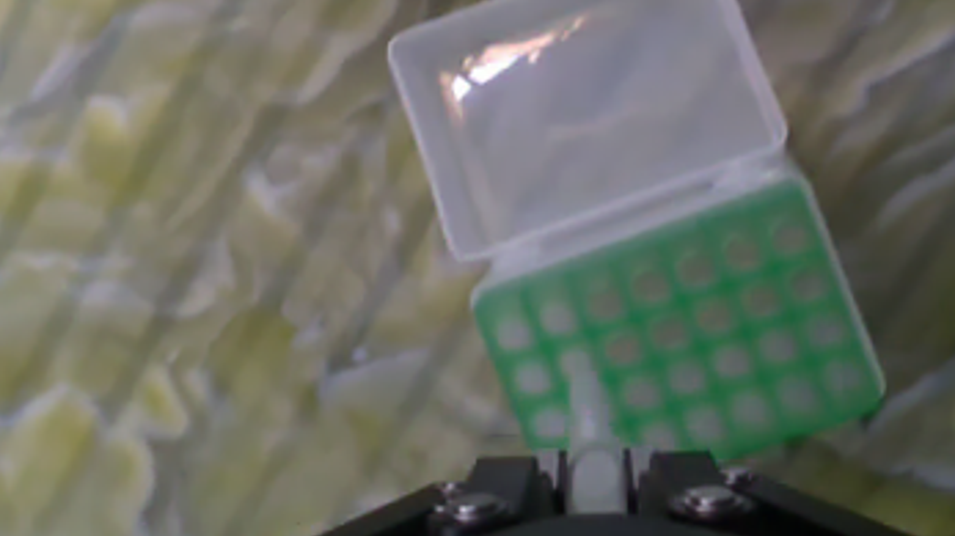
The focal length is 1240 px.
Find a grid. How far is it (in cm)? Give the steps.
Location: (708, 317)
Edge pixels: (515, 409), (844, 291)
Apparent span = √((844 − 515)² + (409 − 291)²) = 350 px
Real span ≈ 12.2 cm
Distance from the camera = focal length × real span / apparent span = 1240 × 12.2 / 350 = 43.2 cm
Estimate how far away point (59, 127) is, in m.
0.567
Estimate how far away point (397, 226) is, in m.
0.567
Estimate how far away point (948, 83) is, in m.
0.538
